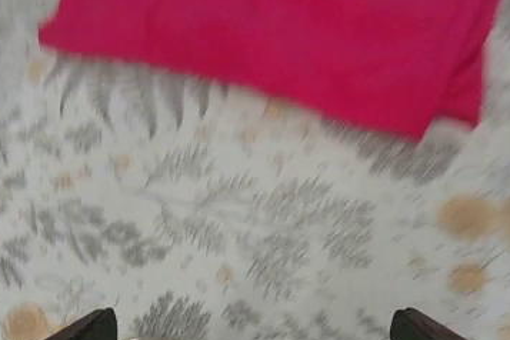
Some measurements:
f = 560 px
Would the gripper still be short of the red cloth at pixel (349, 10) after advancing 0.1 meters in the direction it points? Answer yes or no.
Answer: yes
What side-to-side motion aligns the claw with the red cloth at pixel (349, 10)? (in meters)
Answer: right by 0.061
